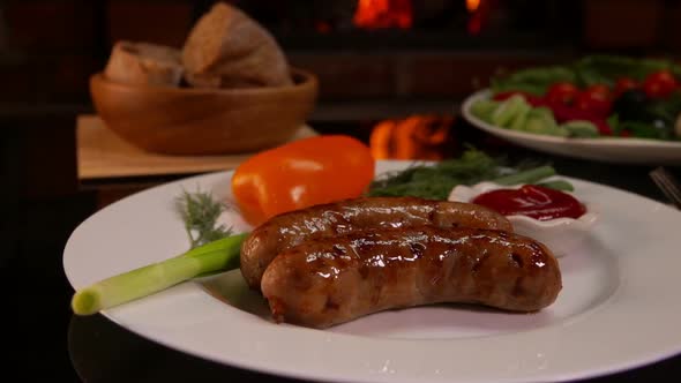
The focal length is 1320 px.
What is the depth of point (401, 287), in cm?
62.6
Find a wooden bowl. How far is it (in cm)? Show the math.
Location: (203, 114)
Edge pixels: (99, 114), (312, 110)
Size in the image = √((312 − 99)² + (114 − 110)²) = 213 px
True size ≈ 14.8 cm
Distance = focal length × true size / size in the image = 1320 × 14.8 / 213 = 91.7 cm
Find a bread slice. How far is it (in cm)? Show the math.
Location: (144, 65)
Edge pixels: (109, 61), (182, 68)
Size in the image = √((182 − 109)² + (68 − 61)²) = 73 px
True size ≈ 5.2 cm
Distance = focal length × true size / size in the image = 1320 × 5.2 / 73 = 94.0 cm
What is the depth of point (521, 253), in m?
0.633
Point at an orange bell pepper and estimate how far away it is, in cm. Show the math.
Location: (301, 175)
Edge pixels: (233, 194), (372, 157)
Size in the image = √((372 − 233)² + (194 − 157)²) = 144 px
True size ≈ 8.5 cm
Distance = focal length × true size / size in the image = 1320 × 8.5 / 144 = 77.9 cm
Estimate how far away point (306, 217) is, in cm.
65.7
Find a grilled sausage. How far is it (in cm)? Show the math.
Location: (408, 272)
Edge pixels: (262, 282), (558, 265)
Size in the image = √((558 − 262)² + (282 − 265)²) = 296 px
True size ≈ 14.0 cm
Distance = focal length × true size / size in the image = 1320 × 14.0 / 296 = 62.4 cm
